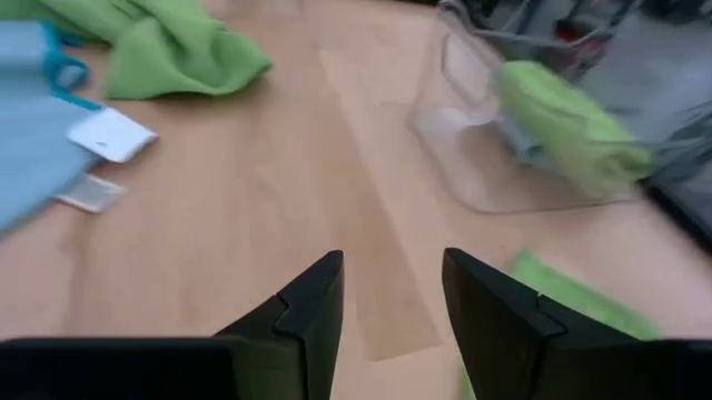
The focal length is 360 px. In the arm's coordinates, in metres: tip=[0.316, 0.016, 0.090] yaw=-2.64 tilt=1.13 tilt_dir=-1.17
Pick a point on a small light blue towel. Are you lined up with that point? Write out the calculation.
Small light blue towel: pixel (46, 161)
Going straight down, the gripper lands at: (335, 377)
Offset right in the picture: about -0.187 m
Offset up in the picture: about 0.107 m
Picture right, in the arm's axes = (cos(yaw), sin(yaw)) = (cos(-2.64), sin(-2.64)) = (-0.877, -0.481)
Picture up, in the arm's axes = (-sin(yaw), cos(yaw)) = (0.481, -0.877)
Move = offset right * picture right + offset up * picture up = -0.187 * (-0.877, -0.481) + 0.107 * (0.481, -0.877) = (0.215, -0.004) m
New position = tip + move = (0.316, 0.016) + (0.215, -0.004) = (0.531, 0.012) m
Length of the move = sqrt(0.215^2 + (-0.004)^2) = 0.215 m
Lined up (within 0.02 m)? 0.215 >= 0.02, so no
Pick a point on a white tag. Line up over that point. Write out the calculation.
White tag: pixel (107, 133)
Going straight down, the gripper lands at: (335, 377)
Offset right in the picture: about -0.164 m
Offset up in the picture: about 0.137 m
Picture right, in the arm's axes = (cos(yaw), sin(yaw)) = (cos(-2.64), sin(-2.64)) = (-0.877, -0.481)
Picture up, in the arm's axes = (-sin(yaw), cos(yaw)) = (0.481, -0.877)
Move = offset right * picture right + offset up * picture up = -0.164 * (-0.877, -0.481) + 0.137 * (0.481, -0.877) = (0.210, -0.041) m
New position = tip + move = (0.316, 0.016) + (0.210, -0.041) = (0.526, -0.025) m
Length of the move = sqrt(0.210^2 + (-0.041)^2) = 0.214 m
Lined up to begin with (within 0.02 m)? 0.214 >= 0.02, so no
